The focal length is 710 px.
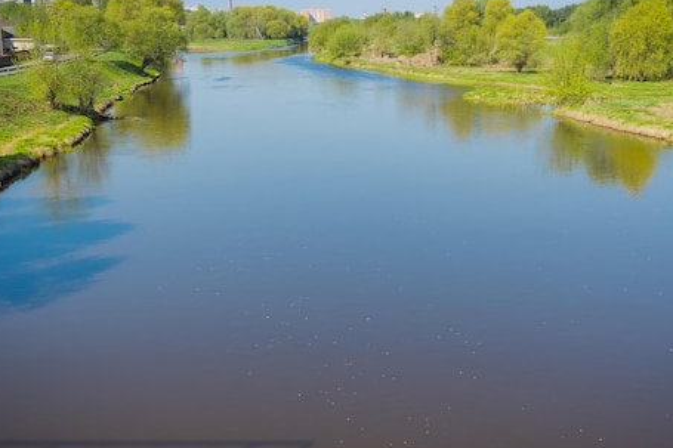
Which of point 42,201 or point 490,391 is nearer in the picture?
point 490,391

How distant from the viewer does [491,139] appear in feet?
119

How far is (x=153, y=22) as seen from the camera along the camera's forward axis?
2860 inches

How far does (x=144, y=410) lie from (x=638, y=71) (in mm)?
59817

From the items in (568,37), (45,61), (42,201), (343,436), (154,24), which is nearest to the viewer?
(343,436)

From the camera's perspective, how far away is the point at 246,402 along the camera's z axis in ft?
37.8

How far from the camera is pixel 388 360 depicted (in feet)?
42.3

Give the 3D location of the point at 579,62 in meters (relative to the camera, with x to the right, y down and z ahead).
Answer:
(17.56, -11.66, 50.46)

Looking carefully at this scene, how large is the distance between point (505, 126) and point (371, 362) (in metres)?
30.8

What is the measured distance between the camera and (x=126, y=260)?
18232 mm

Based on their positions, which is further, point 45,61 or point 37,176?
point 45,61

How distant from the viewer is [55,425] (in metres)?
11.1

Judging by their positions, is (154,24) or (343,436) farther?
(154,24)

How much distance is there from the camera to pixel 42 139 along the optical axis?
3412 centimetres

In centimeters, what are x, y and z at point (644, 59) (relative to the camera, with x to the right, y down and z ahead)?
(2673, -1426, 6024)

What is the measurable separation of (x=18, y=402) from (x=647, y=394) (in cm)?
1047

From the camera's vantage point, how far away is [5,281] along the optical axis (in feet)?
55.9

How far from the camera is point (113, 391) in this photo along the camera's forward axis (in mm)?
12040

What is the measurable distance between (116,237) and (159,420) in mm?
10079

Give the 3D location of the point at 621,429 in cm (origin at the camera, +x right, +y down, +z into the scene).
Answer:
(444, 320, 1060)

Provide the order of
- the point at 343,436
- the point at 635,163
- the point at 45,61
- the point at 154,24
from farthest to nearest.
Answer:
the point at 154,24 → the point at 45,61 → the point at 635,163 → the point at 343,436

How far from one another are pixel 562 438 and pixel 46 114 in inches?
1450

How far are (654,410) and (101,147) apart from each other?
29002 mm
